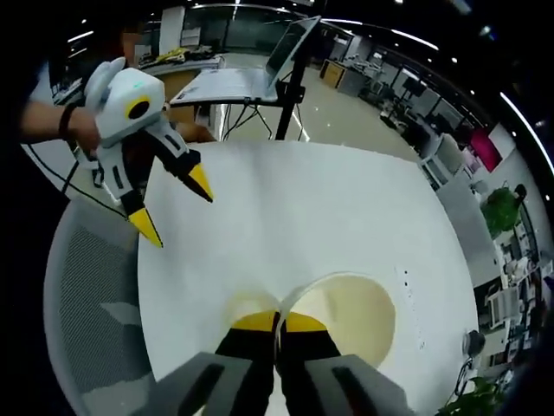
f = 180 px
Between pixel (186,205) and pixel (156,258), the object deeper in the scene is pixel (186,205).
Comparing pixel (207,74) and pixel (253,306), the more distant object is pixel (207,74).
In terms of distance to the camera, between pixel (299,109) and pixel (316,211) the larger belongs to pixel (299,109).
The camera sees pixel (151,270) at a depth of 27.1 cm.
